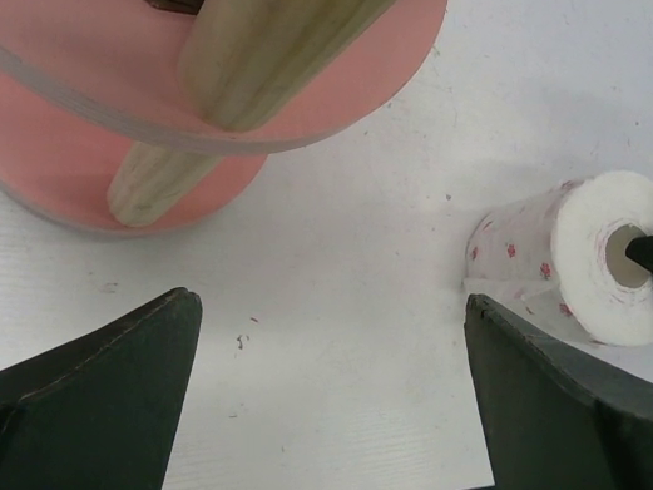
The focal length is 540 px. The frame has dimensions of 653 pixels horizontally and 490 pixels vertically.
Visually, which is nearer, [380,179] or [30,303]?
[30,303]

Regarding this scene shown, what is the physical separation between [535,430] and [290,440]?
0.276 meters

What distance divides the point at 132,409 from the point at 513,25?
0.499 meters

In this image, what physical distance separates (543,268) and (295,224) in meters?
0.163

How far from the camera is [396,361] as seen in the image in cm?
38.8

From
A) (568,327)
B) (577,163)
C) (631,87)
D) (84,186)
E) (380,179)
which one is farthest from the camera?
(631,87)

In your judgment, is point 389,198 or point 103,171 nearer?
point 103,171

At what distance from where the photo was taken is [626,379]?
8.5 centimetres

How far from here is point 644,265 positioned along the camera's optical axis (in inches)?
13.26

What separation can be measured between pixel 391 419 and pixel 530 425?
300 mm

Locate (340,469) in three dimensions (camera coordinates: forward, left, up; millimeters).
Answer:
(358, -10, -148)

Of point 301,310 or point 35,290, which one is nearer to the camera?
point 35,290

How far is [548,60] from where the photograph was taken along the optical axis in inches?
20.01

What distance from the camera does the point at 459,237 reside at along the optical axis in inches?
16.89

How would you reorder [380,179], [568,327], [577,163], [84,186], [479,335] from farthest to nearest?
[577,163], [380,179], [568,327], [84,186], [479,335]

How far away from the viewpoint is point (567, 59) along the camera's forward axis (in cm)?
52.1

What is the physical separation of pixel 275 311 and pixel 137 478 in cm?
24.3

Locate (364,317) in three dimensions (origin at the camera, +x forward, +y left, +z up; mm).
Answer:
(381, -27, -51)

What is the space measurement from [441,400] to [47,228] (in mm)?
287

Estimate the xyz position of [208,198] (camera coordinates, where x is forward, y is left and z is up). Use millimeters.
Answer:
(313, 67, 26)

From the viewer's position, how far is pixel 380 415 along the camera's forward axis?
37.6cm

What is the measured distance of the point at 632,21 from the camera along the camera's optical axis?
1.908 ft

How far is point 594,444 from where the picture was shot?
70 millimetres
